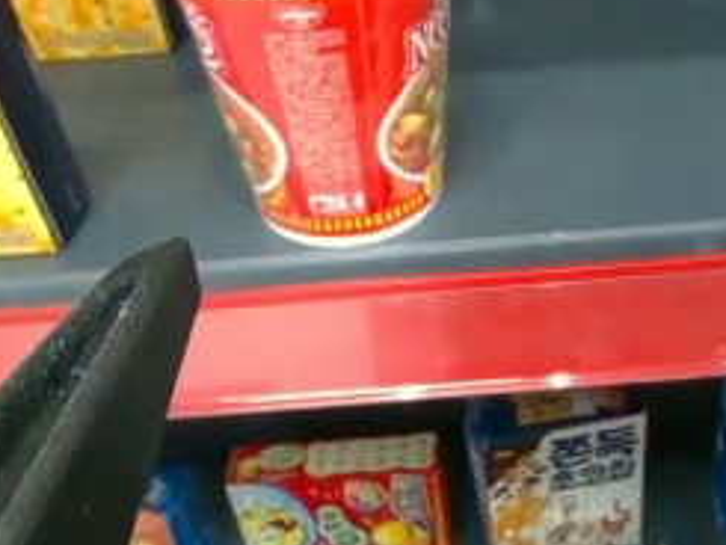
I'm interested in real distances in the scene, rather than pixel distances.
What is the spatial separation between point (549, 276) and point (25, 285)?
0.579 feet

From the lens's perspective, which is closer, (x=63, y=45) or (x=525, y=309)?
(x=525, y=309)

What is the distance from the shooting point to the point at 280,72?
0.285 meters

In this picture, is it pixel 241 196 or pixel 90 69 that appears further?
pixel 90 69

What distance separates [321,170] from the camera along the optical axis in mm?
308

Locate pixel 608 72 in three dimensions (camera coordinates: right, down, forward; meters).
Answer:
(0.103, -0.083, 0.397)

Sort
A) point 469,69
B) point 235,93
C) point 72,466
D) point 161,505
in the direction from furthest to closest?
1. point 161,505
2. point 469,69
3. point 235,93
4. point 72,466

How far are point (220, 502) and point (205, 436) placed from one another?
0.052m

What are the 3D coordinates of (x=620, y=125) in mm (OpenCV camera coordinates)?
(98, -56, 362)

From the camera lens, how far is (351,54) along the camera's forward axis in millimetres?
279

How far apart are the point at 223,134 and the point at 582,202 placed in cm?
15.2

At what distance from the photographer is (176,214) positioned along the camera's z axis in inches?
14.11

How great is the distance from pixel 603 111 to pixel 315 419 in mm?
421

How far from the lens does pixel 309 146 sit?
0.991ft

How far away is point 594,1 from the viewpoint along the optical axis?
453mm

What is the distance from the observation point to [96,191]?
38.3cm

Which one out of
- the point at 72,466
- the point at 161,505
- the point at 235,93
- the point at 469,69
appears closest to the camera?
the point at 72,466

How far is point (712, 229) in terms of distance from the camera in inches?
11.90

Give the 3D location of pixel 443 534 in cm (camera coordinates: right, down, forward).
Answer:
(5.9, 19.2, 69.4)

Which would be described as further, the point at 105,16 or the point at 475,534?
the point at 475,534

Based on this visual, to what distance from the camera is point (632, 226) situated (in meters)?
0.307

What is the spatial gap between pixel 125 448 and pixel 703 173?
0.270 m

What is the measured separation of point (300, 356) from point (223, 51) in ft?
0.328
